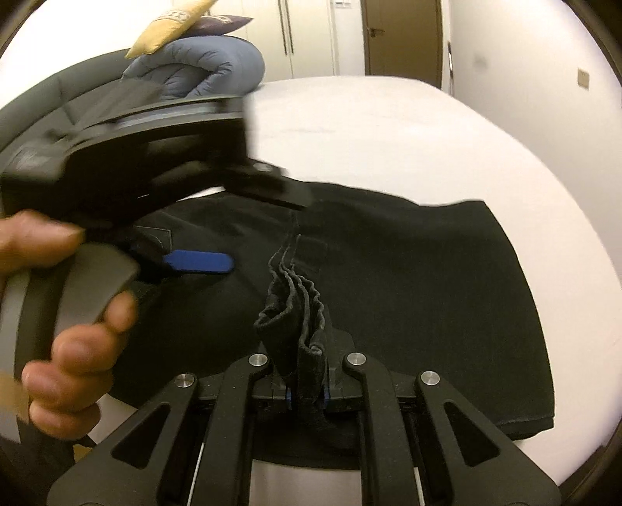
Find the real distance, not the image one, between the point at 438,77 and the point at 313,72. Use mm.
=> 1468 mm.
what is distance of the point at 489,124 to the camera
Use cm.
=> 49.8 cm.
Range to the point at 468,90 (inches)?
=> 68.0 in.
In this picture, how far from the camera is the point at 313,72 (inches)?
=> 75.9 in.
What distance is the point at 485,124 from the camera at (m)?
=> 0.495 m.
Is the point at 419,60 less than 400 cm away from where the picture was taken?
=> Yes.
